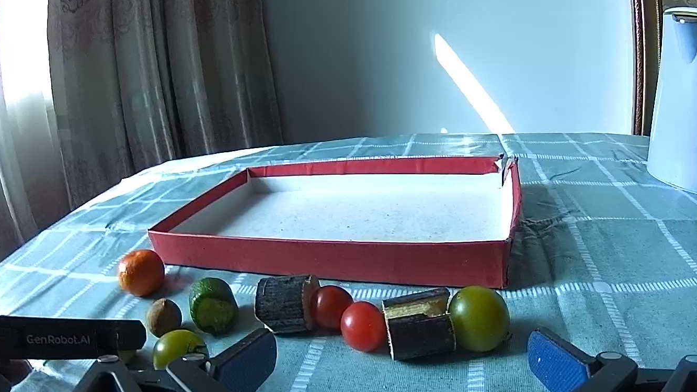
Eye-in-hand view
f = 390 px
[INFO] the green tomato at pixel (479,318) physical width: 3.0 centimeters.
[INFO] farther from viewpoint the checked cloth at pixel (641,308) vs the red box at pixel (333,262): The red box.
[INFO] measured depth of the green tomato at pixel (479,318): 19.0 centimeters.
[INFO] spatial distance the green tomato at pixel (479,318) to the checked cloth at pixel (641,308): 11.7 centimeters.
